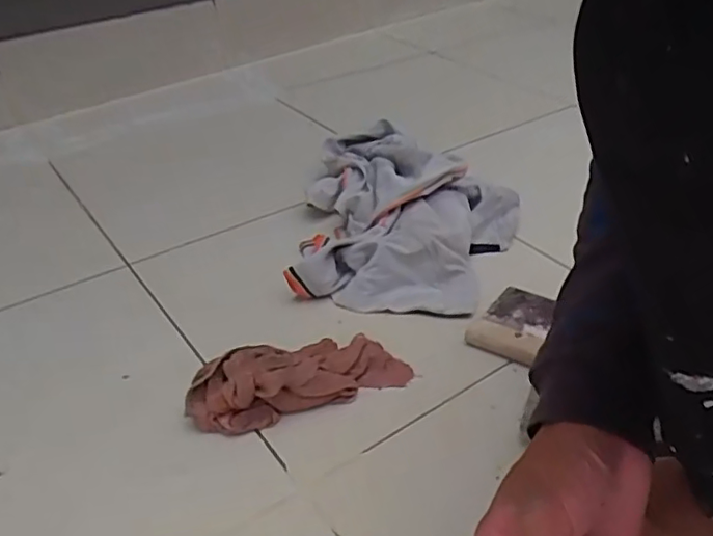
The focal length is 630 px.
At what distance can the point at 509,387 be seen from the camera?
1.853 feet

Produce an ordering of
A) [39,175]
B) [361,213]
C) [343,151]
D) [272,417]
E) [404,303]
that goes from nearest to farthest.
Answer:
[272,417] < [404,303] < [361,213] < [343,151] < [39,175]

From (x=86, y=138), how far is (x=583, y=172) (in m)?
0.893

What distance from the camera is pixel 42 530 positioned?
19.19 inches

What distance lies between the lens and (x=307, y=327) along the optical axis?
2.119 ft

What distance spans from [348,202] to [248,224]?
0.489ft

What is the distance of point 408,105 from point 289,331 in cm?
98.9

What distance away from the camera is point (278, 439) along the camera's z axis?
54.1cm

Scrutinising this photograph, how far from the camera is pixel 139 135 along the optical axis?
109.2cm

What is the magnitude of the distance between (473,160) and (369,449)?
26.19 inches

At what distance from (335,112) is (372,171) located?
0.605 m

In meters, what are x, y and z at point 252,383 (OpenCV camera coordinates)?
(-0.086, 0.097, 0.532)

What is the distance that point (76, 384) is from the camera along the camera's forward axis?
23.49 inches

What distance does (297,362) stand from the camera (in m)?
0.558

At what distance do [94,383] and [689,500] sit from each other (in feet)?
1.670

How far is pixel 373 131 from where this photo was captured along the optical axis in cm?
90.6

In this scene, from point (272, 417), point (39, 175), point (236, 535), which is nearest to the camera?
point (236, 535)

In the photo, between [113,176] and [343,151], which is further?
[113,176]

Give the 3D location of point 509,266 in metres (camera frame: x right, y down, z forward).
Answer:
(0.185, -0.002, 0.747)

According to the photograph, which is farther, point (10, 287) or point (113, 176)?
point (113, 176)

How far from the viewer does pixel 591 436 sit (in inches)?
11.85

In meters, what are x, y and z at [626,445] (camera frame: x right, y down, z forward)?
(0.138, 0.091, 0.305)

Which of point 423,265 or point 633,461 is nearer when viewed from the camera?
point 633,461
